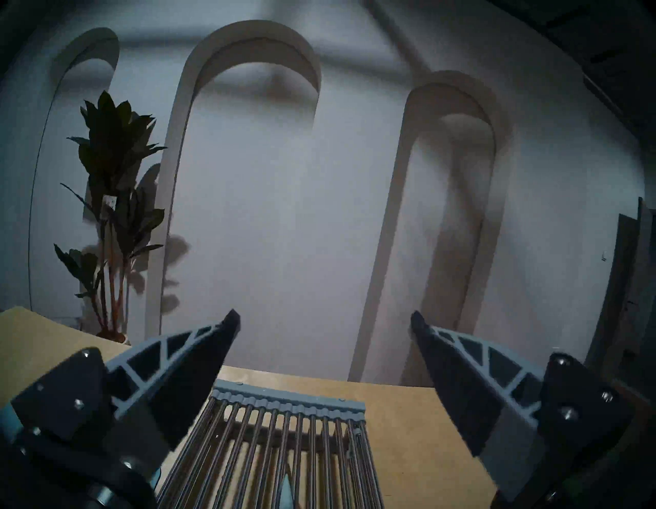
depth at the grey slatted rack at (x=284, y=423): 29 cm
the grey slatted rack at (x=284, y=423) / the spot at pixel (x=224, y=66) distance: 190 cm
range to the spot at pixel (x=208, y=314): 161 cm
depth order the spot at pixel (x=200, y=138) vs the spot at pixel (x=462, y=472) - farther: The spot at pixel (x=200, y=138)
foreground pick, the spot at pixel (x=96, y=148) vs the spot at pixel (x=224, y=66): The spot at pixel (x=96, y=148)
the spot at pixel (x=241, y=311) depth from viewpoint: 162 cm
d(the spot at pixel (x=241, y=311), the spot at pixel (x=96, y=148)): 121 cm
